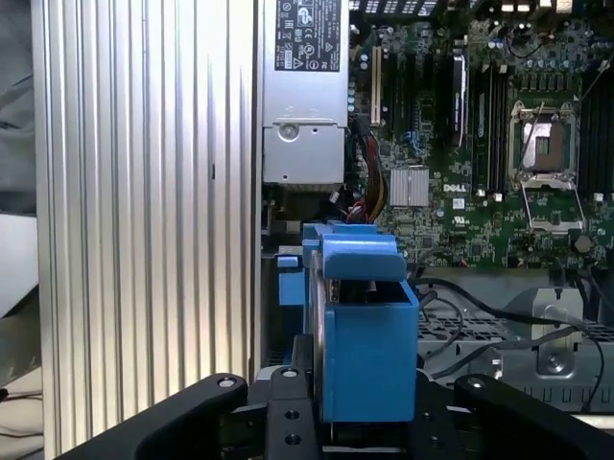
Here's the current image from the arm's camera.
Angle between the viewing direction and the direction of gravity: 2 degrees
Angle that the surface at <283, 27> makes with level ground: 2 degrees
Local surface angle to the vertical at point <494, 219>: 87 degrees
